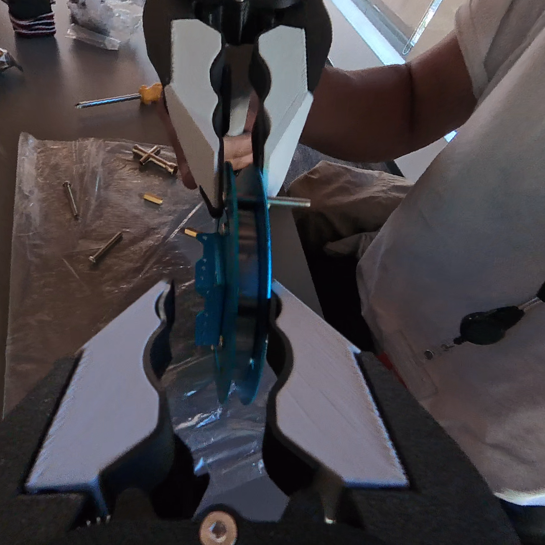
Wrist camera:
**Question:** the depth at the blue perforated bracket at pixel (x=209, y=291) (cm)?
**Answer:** Around 14 centimeters

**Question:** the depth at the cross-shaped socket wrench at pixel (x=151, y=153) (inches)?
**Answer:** Around 13 inches

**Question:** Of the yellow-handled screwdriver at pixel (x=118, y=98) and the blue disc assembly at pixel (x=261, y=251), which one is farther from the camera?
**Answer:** The yellow-handled screwdriver

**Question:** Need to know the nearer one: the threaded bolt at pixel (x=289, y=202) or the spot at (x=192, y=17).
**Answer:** The threaded bolt at pixel (x=289, y=202)

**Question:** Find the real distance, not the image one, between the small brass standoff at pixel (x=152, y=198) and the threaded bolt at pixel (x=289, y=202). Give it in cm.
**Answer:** Around 17 centimeters

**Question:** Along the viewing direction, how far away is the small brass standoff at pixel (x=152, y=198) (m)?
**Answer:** Around 0.28 meters

